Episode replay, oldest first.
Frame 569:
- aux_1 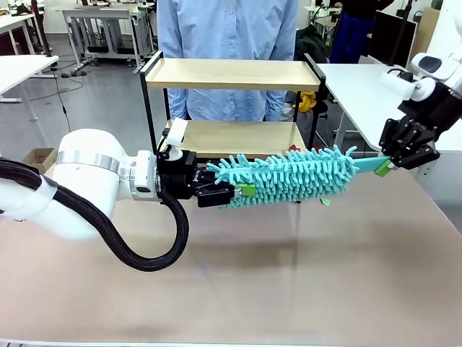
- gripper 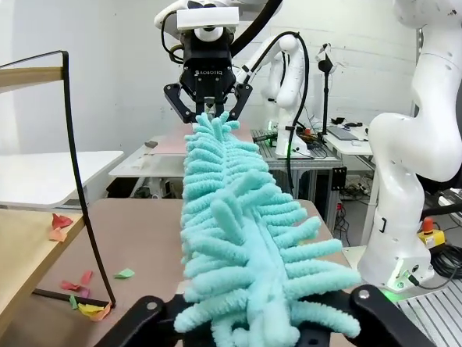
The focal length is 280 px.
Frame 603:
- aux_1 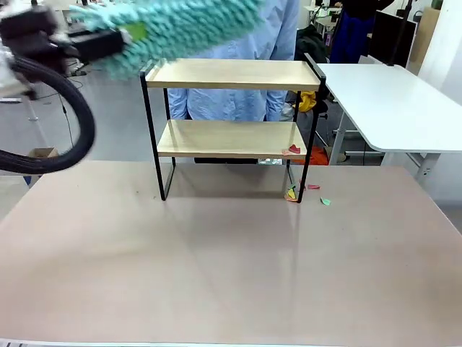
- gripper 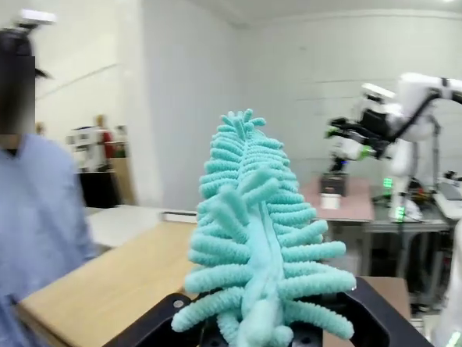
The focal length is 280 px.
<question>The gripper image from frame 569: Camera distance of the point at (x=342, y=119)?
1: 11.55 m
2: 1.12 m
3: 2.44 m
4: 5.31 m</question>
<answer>3</answer>
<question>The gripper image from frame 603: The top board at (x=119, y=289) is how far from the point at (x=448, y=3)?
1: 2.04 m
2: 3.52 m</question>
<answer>2</answer>
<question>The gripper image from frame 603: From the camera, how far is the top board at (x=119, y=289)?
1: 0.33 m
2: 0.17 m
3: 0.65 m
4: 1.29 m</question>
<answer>1</answer>
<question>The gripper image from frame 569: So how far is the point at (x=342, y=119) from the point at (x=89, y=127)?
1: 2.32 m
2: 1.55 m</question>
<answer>1</answer>
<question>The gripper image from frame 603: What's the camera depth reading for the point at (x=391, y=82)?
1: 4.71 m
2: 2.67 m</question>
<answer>2</answer>
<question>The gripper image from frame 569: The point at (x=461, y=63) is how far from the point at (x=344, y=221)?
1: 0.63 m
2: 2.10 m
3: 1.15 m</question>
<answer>2</answer>
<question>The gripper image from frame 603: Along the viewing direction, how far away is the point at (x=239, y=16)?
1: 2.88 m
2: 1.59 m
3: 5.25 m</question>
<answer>1</answer>
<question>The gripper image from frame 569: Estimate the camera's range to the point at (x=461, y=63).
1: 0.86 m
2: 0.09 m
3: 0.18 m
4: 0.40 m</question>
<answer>4</answer>
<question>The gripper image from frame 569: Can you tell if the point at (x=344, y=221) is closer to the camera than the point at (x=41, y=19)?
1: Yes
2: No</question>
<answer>2</answer>
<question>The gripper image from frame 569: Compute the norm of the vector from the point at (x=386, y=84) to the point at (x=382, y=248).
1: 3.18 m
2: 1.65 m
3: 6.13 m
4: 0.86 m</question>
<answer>1</answer>
